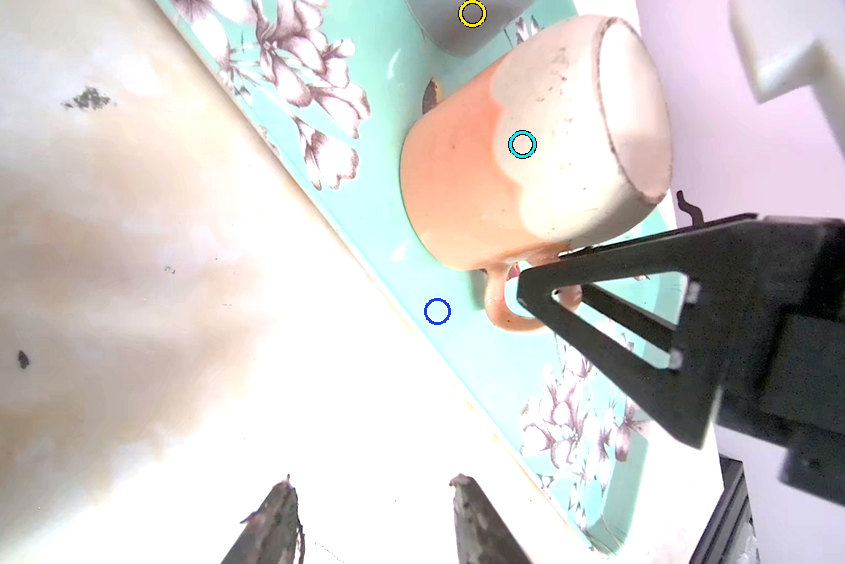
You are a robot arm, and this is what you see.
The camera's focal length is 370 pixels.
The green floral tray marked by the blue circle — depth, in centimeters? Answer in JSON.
{"result_cm": 20.3}
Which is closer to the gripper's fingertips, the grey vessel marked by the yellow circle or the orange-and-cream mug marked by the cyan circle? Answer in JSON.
{"result": "orange-and-cream mug"}
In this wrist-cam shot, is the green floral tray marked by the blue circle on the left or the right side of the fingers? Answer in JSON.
{"result": "right"}
